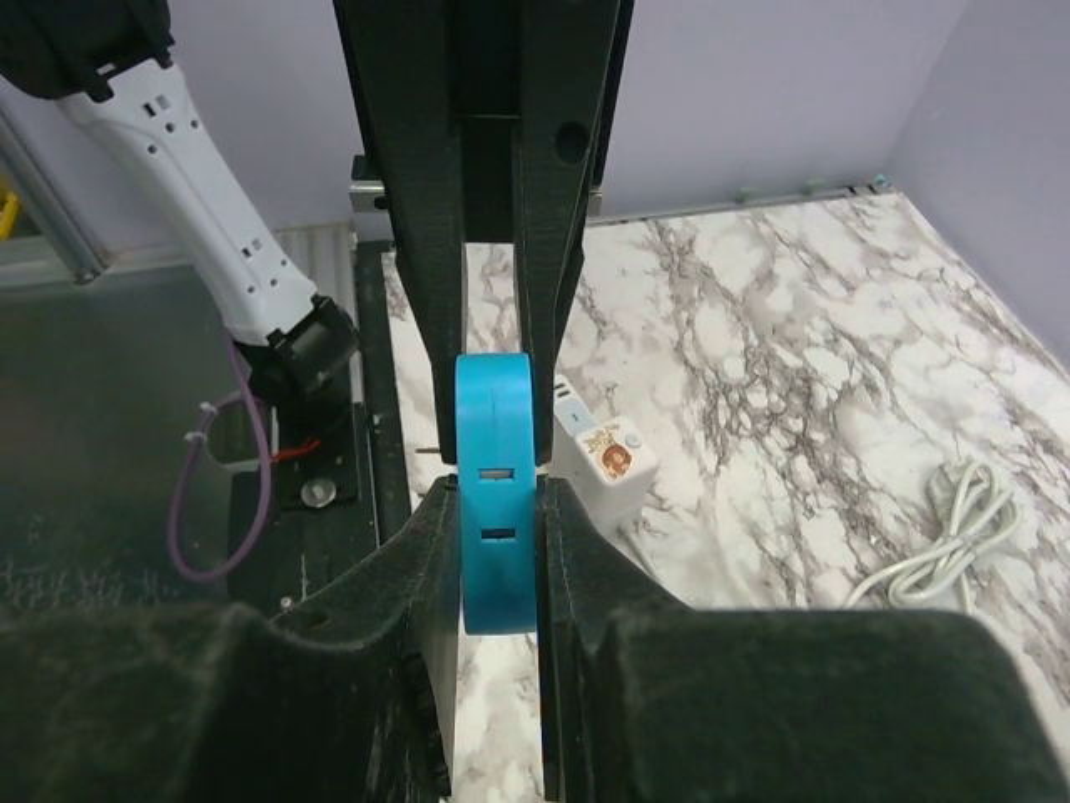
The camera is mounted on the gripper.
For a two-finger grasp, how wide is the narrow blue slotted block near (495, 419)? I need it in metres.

Approx. 0.015 metres.

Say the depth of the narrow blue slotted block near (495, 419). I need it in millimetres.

Approx. 136 millimetres.

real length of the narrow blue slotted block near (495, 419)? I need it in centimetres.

Approx. 5.9 centimetres.

